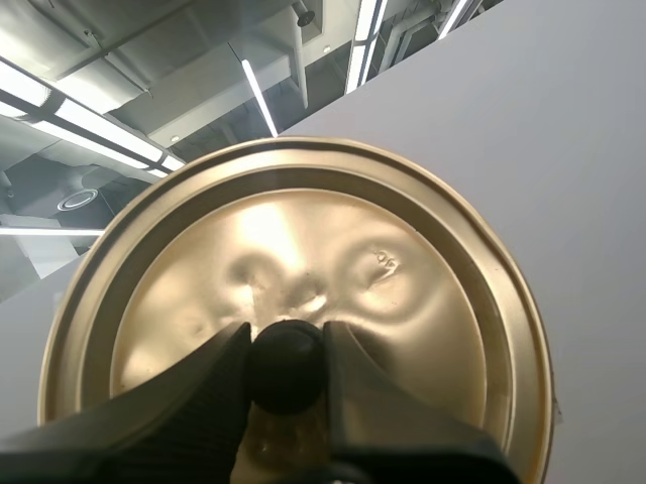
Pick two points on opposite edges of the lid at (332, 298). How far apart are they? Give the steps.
True size: about 16.1 cm
Endpoints: (81, 267), (540, 324)
Apparent size = sqrt((540 - 81)^2 + (324 - 267)^2) = 463 px
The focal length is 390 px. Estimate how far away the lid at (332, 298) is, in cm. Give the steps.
Depth = focal length * true size / apparent size = 390 * 16.1 / 463 = 13.6 cm
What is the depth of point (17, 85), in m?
0.998
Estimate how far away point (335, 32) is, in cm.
248.6
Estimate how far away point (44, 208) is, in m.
2.362
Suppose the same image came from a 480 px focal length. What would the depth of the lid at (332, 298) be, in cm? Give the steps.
Depth = focal length * true size / apparent size = 480 * 16.1 / 463 = 16.7 cm
